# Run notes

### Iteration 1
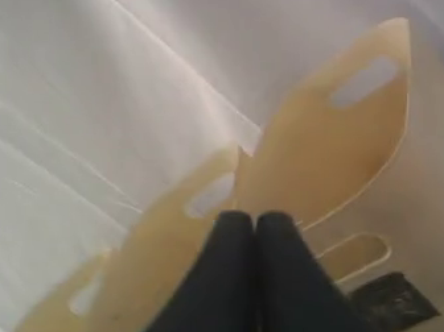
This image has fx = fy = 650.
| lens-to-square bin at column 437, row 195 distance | 38 cm |

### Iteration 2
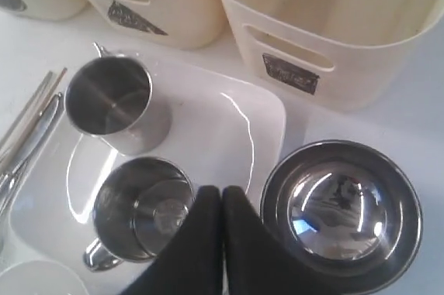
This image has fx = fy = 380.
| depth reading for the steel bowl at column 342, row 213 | 33 cm |
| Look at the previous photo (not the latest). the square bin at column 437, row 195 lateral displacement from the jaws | 12 cm to the right |
